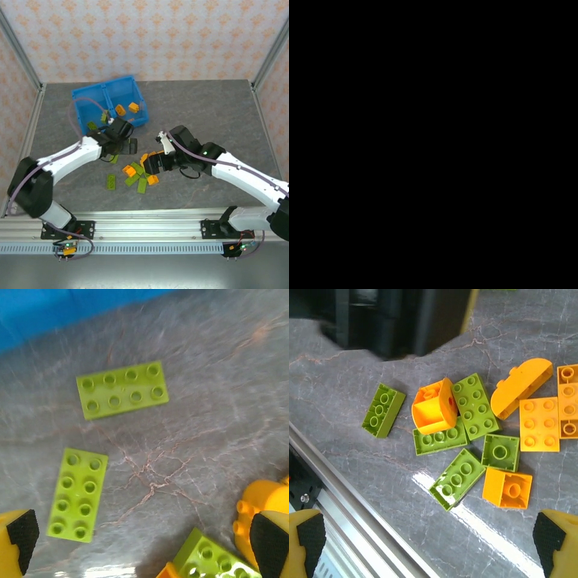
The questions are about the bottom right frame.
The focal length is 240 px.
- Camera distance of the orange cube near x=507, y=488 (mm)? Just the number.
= 216
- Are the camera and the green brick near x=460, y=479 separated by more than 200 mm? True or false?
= True
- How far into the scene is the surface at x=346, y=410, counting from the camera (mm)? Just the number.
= 355
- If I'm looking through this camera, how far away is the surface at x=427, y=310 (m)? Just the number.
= 0.119
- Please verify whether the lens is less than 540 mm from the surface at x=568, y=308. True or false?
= True
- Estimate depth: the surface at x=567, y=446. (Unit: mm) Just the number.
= 215
